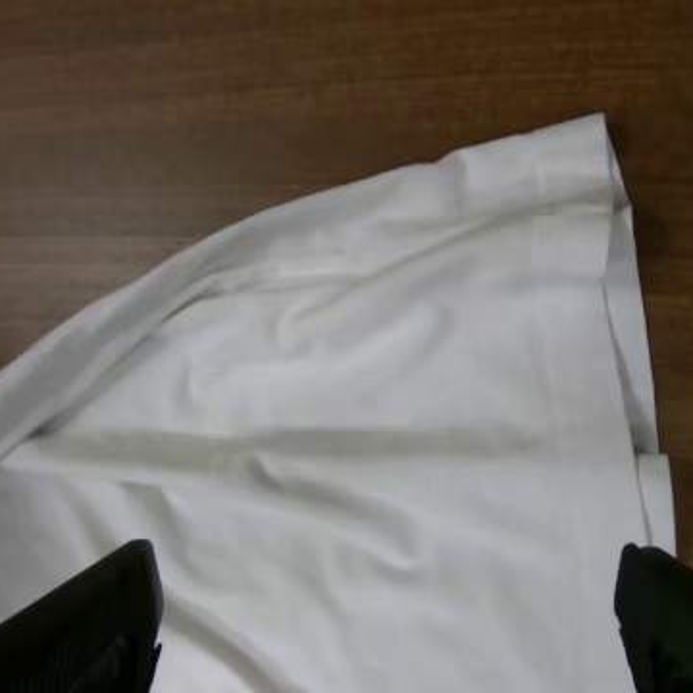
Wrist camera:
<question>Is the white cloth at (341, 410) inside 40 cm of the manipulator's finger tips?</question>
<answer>Yes</answer>
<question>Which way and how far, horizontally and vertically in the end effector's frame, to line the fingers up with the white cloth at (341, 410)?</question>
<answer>Left by 2.5 cm, down by 5.8 cm</answer>
